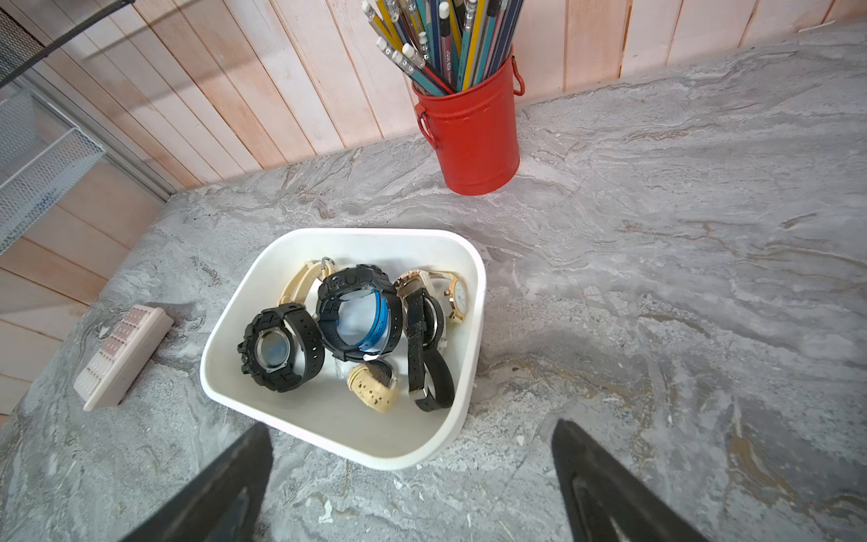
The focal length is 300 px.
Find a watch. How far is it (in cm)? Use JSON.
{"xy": [281, 328], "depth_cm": 28.8}
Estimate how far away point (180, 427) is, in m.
0.33
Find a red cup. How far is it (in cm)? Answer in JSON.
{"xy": [468, 128], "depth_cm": 29.0}
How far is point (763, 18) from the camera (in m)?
0.33
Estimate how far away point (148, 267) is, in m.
0.56
